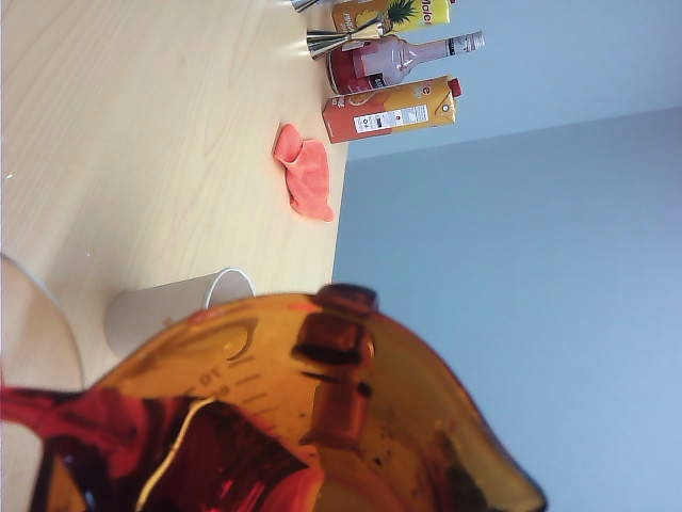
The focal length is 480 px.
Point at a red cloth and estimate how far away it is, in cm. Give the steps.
Position in the image: (304, 157)
Edge pixels: (296, 130), (309, 215)
Size in pixels = √((309 − 296)² + (215 − 130)²) = 86 px
Physical size ≈ 12.9 cm
Distance = focal length × physical size ÷ size in pixels = 480 × 12.9 ÷ 86 = 72.0 cm
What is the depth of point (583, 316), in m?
1.720
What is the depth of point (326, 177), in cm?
80.0
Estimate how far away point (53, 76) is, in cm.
34.1
